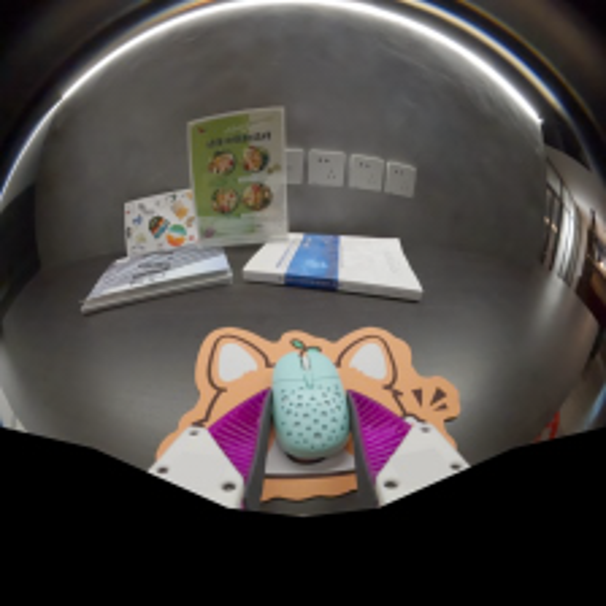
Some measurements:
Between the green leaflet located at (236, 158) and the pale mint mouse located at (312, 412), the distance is 479 millimeters.
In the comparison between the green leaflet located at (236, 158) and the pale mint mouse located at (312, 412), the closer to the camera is the pale mint mouse.
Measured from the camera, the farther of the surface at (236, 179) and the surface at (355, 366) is the surface at (236, 179).
